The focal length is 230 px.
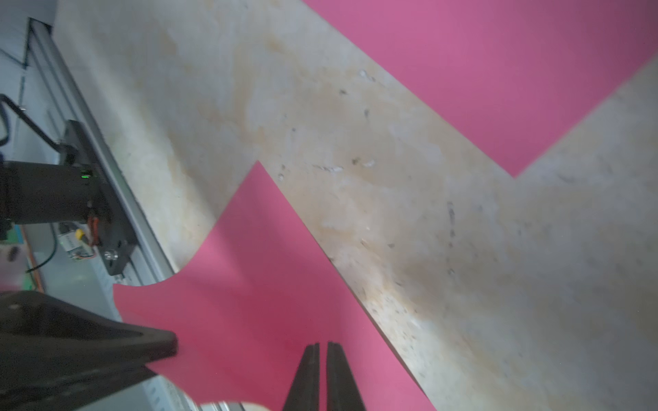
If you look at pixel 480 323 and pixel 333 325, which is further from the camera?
pixel 333 325

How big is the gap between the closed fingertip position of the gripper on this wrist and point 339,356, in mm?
14

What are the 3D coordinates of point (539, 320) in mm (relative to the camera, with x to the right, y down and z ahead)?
(97, 43, 104)

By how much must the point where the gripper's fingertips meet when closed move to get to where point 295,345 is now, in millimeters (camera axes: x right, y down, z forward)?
(-22, 37, 75)

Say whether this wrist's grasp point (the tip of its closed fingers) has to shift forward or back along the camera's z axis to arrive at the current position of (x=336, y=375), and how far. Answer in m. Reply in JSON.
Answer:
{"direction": "back", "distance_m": 0.021}

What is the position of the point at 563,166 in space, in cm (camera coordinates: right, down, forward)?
(10.0, -2.0, 9.6)

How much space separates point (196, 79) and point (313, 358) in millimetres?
221

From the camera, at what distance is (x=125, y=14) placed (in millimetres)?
239

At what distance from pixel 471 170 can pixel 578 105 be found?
4.2cm

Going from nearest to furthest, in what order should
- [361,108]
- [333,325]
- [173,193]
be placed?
[361,108] < [333,325] < [173,193]

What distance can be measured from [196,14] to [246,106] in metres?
0.093

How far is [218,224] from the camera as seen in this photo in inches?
7.84

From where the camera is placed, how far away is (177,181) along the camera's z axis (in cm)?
22.2

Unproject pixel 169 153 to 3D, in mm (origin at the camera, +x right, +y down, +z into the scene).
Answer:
(-150, -58, 223)

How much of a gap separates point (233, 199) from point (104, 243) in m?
0.215

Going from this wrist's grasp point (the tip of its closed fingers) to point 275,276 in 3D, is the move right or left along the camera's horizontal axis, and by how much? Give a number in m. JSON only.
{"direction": "left", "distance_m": 0.038}

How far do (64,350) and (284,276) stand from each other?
4.27 inches

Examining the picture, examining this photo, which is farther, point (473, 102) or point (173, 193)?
point (173, 193)

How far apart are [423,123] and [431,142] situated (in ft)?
0.034

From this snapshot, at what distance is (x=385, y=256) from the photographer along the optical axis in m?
0.134

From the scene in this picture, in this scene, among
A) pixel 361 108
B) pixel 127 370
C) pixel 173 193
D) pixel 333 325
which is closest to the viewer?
pixel 127 370

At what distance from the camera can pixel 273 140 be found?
0.164 metres

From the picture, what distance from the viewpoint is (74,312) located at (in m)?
0.114

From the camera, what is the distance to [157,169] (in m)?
0.236

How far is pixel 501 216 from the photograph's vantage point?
10.7cm

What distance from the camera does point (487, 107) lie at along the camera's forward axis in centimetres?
10.6
